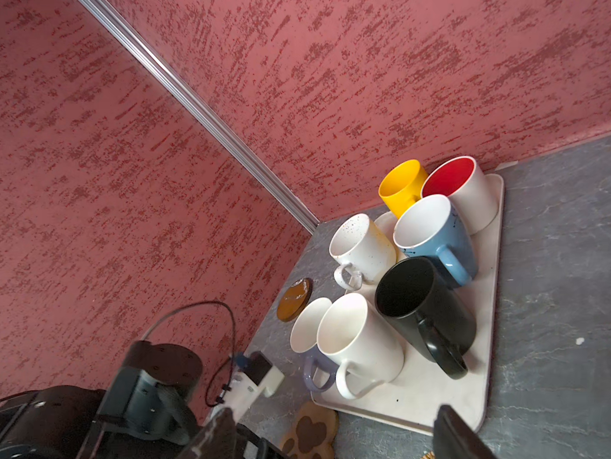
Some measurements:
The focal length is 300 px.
- measured depth of the white mug @ (357, 339): 328 mm
- measured depth of the black mug @ (442, 323): 313 mm
- the black mug @ (442, 323) grip opening: 70 mm
